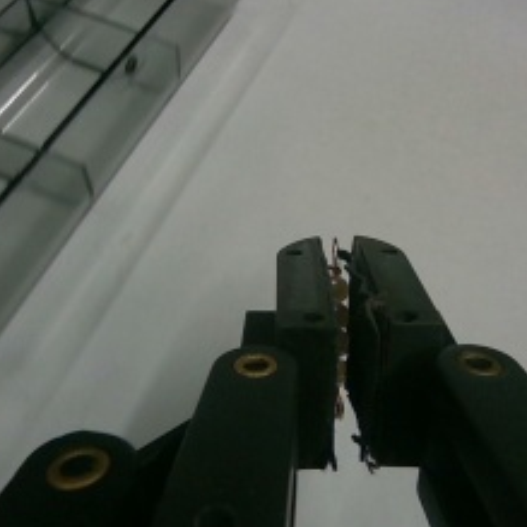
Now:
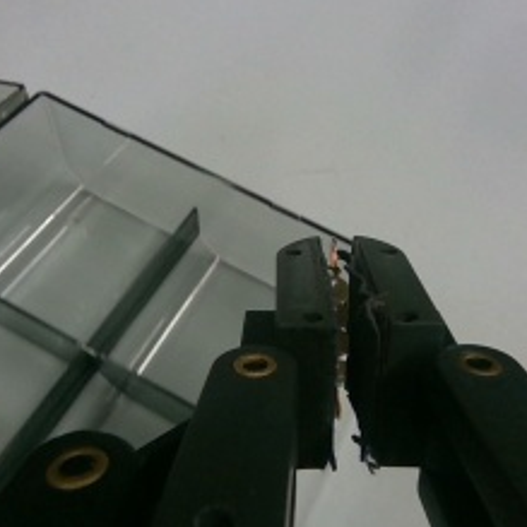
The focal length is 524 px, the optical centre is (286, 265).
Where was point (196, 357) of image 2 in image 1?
[124, 39]
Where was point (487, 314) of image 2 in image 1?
[376, 13]
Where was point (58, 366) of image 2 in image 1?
[9, 43]
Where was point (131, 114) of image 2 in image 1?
out of view
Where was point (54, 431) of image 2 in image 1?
[9, 81]
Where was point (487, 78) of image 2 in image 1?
out of view
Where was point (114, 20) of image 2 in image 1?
out of view
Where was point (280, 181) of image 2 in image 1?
out of view
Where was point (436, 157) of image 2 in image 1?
out of view
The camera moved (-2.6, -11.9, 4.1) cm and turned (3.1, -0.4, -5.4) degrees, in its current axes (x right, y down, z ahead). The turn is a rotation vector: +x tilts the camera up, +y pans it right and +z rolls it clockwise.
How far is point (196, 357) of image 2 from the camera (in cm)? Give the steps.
In image 1: (124, 39)
Lens distortion: small
Corrected for the turn = (124, 39) rotated by (-3.1, 0.4, 5.4) degrees = (152, 59)
Disparity in y = 59 - 357 = -298 px
Pixels from centre = 59 - 265 = -206 px
Depth = (focal length * move down - pixels from centre * move ahead) / disparity = (524 * (-11.9) - (-206) * 4.1) / (-298) = (-6235.6 - (-844.6)) / (-298) = -5391 / (-298) = 18.1 cm
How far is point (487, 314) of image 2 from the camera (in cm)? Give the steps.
In image 1: (376, 13)
Lens distortion: small
Corrected for the turn = (376, 13) rotated by (-3.1, 0.4, 5.4) degrees = (399, 56)
Disparity in y = 56 - 314 = -258 px
Pixels from centre = 56 - 265 = -209 px
Depth = (focal length * move down - pixels from centre * move ahead) / disparity = (524 * (-11.9) - (-209) * 4.1) / (-258) = (-6235.6 - (-856.9)) / (-258) = -5378.7 / (-258) = 20.8 cm
